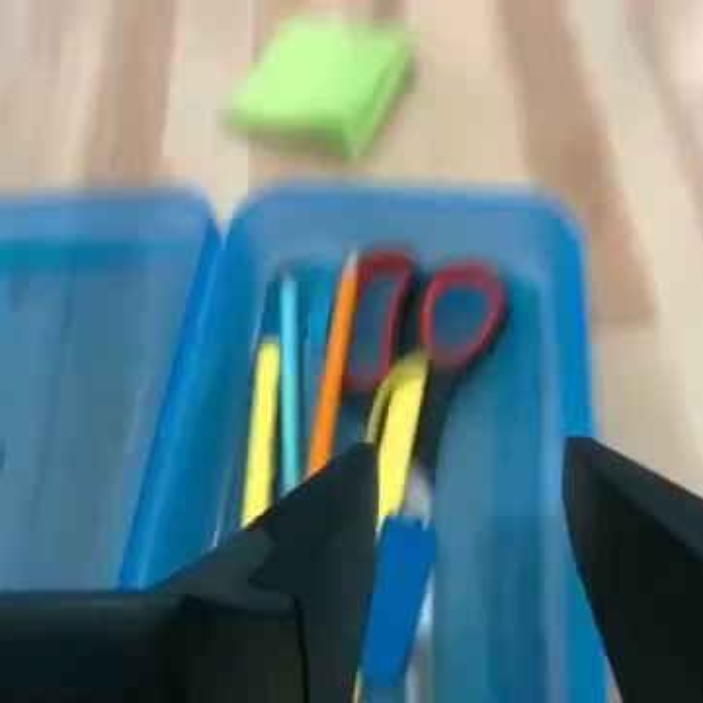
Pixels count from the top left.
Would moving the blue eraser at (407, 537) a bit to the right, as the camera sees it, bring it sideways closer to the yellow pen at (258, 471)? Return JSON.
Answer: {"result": "no"}
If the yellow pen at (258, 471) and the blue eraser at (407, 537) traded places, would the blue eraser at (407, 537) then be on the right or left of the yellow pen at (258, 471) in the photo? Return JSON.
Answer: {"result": "left"}
